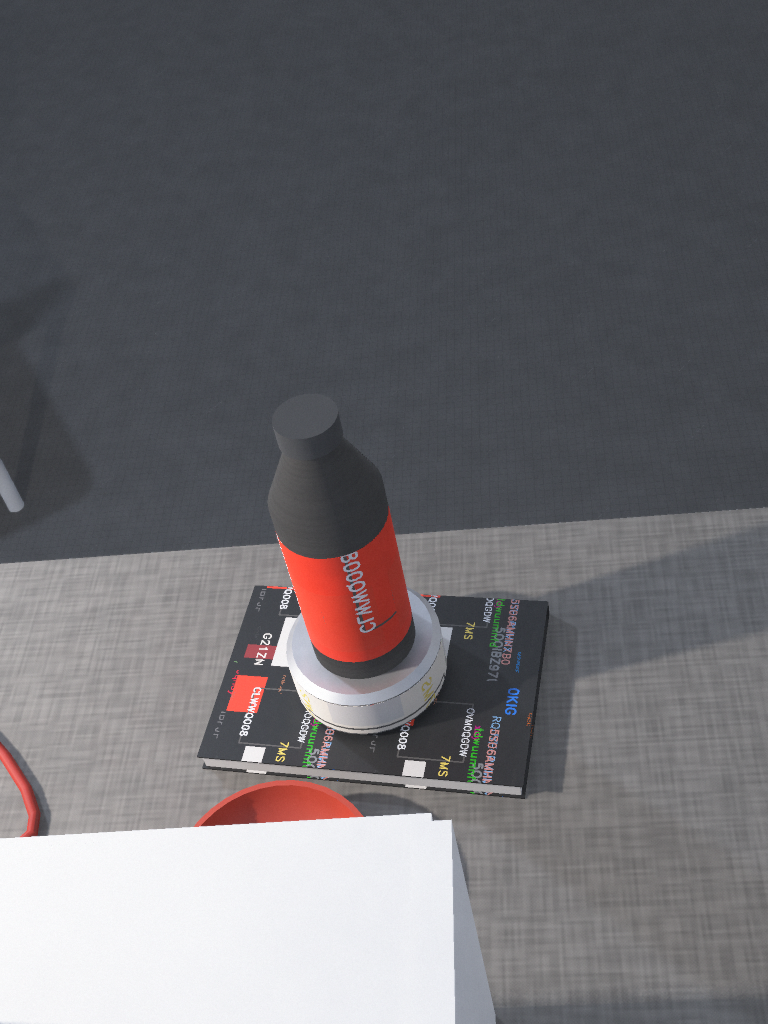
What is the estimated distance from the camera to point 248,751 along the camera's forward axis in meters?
0.669

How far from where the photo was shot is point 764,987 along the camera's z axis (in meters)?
0.555

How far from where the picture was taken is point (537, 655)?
68.3cm

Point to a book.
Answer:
(415, 754)

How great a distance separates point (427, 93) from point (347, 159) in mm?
317

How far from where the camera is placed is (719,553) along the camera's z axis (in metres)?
0.729

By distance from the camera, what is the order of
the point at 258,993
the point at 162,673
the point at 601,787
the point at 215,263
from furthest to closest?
the point at 215,263 → the point at 162,673 → the point at 601,787 → the point at 258,993

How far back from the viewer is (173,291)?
2576mm

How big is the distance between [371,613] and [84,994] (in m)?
0.245

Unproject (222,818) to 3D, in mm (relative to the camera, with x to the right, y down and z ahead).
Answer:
(-83, 157, 632)

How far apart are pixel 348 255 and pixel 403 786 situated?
2.033 meters

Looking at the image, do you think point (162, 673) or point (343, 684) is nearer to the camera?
point (343, 684)

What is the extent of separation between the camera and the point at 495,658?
2.251 feet

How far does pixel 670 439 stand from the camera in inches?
80.98

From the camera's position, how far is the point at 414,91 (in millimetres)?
3003

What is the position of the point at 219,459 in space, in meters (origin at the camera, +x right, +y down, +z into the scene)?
(-0.292, -0.093, 2.195)

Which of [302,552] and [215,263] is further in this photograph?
[215,263]

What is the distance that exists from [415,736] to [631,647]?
0.134 meters
